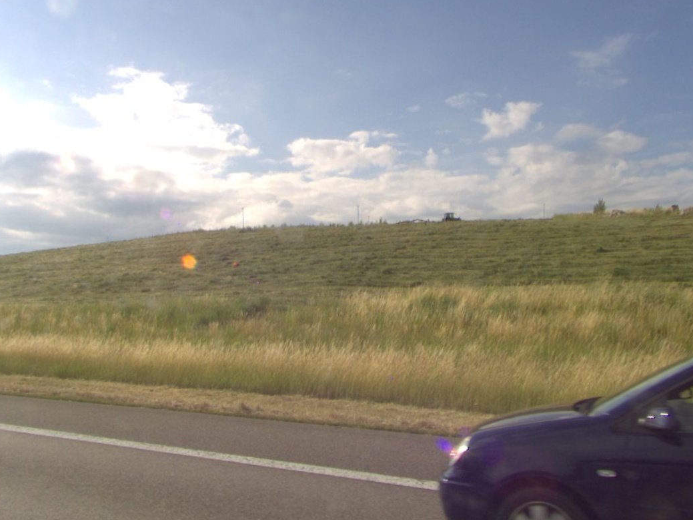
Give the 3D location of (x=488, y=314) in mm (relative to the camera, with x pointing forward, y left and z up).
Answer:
(26735, -5698, -2138)

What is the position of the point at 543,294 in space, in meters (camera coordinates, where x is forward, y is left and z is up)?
(34.48, -10.13, -1.72)

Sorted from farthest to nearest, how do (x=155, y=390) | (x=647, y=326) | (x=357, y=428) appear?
(x=647, y=326)
(x=155, y=390)
(x=357, y=428)

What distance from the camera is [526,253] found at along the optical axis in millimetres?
49177

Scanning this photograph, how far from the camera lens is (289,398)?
43.8 ft

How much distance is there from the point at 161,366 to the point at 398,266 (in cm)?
3291

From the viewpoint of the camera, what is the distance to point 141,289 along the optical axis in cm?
5000

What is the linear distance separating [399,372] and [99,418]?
633 centimetres

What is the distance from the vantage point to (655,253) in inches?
1706

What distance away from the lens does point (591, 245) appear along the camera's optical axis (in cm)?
5008

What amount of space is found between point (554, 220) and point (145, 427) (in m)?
72.4

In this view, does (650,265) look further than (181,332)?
Yes

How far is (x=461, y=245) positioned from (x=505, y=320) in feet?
110

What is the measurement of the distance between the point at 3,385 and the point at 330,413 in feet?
28.9

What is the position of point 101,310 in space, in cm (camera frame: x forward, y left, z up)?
(3793, 1452, -282)

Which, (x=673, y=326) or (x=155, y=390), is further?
(x=673, y=326)

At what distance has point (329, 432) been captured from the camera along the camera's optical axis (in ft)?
29.9

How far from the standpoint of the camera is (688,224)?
60.6 metres

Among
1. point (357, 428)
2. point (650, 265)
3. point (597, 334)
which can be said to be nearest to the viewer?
point (357, 428)

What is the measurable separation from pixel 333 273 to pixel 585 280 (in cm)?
1761

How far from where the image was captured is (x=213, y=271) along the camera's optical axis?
185ft

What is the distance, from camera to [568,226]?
6798 cm

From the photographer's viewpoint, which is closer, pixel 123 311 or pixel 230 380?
pixel 230 380
